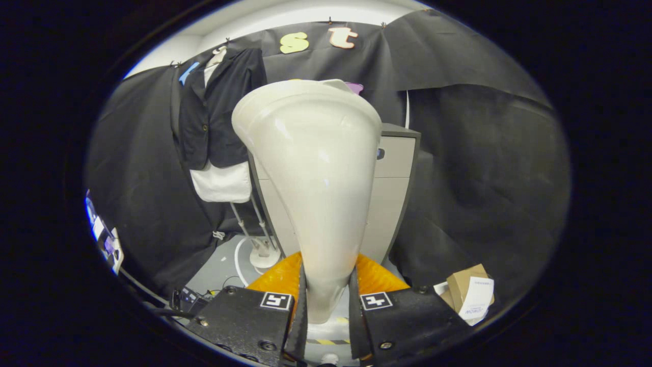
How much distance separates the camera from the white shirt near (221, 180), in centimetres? 20.9
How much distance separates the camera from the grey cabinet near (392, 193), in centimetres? 20.7
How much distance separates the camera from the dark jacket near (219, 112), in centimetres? 16.9
